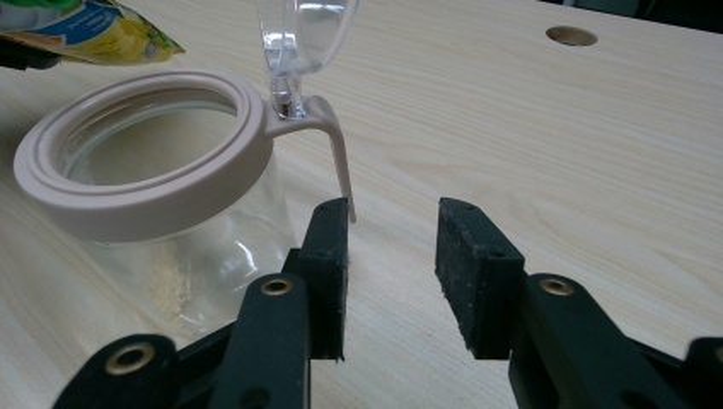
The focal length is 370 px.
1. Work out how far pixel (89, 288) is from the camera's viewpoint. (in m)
0.189
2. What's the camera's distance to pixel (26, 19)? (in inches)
7.3
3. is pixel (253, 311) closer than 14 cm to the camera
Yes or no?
Yes.
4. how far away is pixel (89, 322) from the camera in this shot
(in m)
0.177
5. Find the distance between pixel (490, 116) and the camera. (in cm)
28.7
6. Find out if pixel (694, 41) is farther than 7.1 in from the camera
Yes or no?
Yes.
